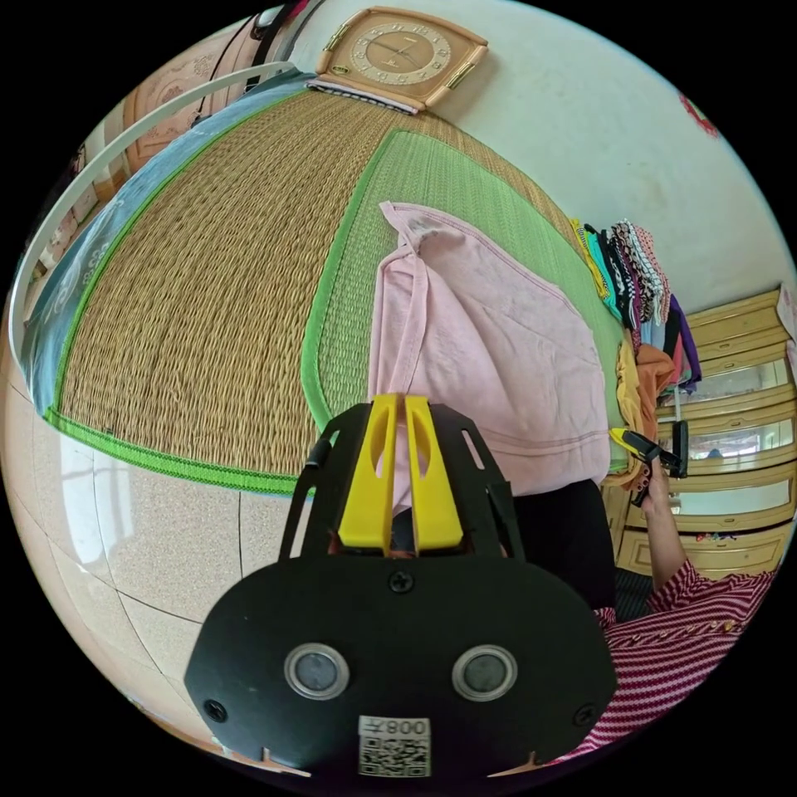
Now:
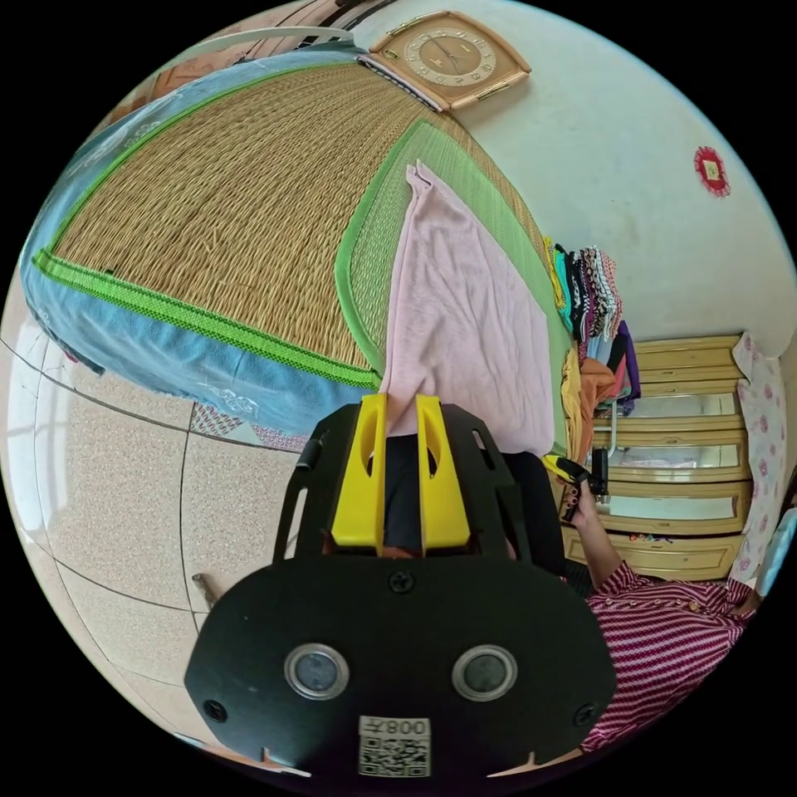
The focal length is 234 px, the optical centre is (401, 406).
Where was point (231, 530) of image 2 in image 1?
hidden
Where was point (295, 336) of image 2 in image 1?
[273, 464]
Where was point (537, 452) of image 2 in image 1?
[589, 481]
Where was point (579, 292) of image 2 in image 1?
[620, 276]
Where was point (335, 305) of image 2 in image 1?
[309, 419]
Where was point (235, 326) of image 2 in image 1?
[217, 469]
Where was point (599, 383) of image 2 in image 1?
[658, 373]
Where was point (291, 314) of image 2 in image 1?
[264, 443]
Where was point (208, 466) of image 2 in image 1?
[262, 510]
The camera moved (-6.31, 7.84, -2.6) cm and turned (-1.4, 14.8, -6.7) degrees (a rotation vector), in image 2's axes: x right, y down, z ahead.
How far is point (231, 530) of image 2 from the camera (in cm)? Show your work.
Same point in image 1: hidden, so can't triangulate
Depth by eye ≈ 53.2 cm
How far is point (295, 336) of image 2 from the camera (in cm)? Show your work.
Same point in image 1: (273, 464)
Lens distortion: too large to triangulate
Depth by eye ≈ 15.7 cm
